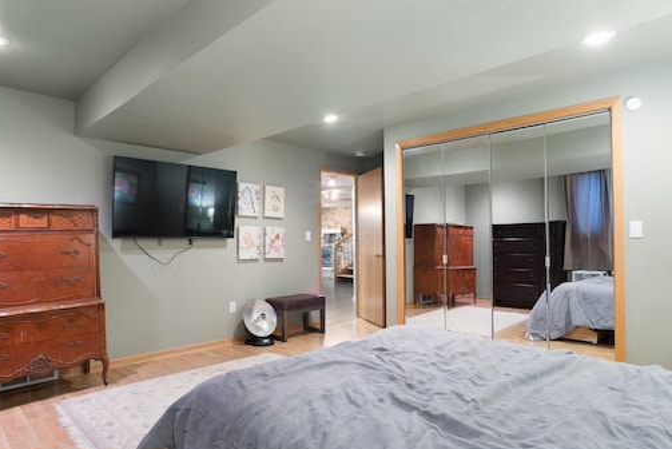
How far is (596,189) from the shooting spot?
338cm

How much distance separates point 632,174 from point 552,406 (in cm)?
257

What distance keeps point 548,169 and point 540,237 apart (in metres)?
0.63

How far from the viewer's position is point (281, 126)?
11.0 ft

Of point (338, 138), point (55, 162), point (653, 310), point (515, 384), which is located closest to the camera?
point (515, 384)

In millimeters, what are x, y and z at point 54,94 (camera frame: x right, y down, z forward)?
(-2458, -1129, 3488)

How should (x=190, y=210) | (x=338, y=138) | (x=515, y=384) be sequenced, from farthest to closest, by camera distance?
(x=338, y=138) → (x=190, y=210) → (x=515, y=384)

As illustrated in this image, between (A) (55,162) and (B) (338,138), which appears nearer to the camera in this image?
(A) (55,162)

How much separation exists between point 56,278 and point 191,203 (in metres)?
1.44

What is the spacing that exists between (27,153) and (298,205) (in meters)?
2.96

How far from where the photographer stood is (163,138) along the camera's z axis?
3704mm

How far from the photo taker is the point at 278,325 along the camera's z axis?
193 inches

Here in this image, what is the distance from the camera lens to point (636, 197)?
3.10 meters

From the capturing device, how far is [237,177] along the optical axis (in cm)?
475

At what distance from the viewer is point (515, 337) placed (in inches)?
150

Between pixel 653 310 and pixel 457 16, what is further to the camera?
pixel 653 310

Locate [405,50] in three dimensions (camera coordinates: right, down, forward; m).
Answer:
(0.35, -0.88, 2.07)

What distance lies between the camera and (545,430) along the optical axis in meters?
1.16

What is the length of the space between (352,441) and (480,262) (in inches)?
133

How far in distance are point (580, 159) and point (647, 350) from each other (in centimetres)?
161

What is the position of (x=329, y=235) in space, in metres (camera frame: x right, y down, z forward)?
(-0.24, 0.41, 13.68)

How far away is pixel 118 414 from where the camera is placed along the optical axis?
8.80 feet

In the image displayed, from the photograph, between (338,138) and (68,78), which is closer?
(68,78)
